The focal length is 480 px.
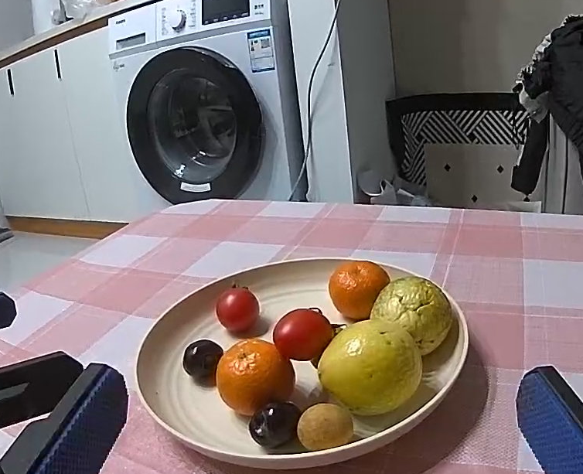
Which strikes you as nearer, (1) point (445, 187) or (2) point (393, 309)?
(2) point (393, 309)

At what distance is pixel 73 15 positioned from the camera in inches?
58.51

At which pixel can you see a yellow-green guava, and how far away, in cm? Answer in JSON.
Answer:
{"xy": [370, 367], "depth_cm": 21.0}

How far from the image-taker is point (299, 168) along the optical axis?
1263 millimetres

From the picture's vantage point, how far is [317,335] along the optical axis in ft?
0.781

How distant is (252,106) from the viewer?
118.3 centimetres

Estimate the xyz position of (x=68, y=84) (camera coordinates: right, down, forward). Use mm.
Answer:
(-860, -579, 1608)

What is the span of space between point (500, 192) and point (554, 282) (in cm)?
135.0

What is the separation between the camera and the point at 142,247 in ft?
1.677

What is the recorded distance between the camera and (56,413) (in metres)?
0.087

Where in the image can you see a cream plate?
[177, 425]

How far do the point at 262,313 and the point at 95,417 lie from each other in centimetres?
24.7

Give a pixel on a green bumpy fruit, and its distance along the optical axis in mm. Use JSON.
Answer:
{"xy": [413, 313], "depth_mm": 248}

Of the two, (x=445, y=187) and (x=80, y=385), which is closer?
(x=80, y=385)

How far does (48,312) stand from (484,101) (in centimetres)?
147.1

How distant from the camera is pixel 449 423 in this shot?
0.724 feet

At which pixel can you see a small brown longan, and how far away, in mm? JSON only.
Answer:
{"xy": [324, 425], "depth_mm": 202}

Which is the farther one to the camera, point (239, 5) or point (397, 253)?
point (239, 5)

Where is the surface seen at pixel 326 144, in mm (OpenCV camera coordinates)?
(91, -242, 1222)

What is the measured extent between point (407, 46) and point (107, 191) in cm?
122.0

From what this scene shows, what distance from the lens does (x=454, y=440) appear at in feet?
0.686
